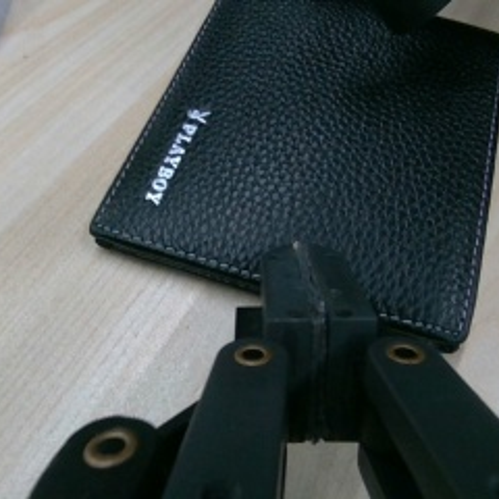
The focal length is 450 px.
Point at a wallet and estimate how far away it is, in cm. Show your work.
Position in the image: (317, 140)
Edges: (163, 99), (490, 196)
Size in pixels = sqrt((490 - 163)**2 + (196 - 99)**2) = 341 px
Physical size ~ 9.9 cm
Distance from the camera = focal length * physical size / size in pixels = 450 * 9.9 / 341 = 13.1 cm
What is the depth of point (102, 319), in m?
0.114
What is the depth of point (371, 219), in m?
0.121
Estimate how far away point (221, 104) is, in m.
0.134
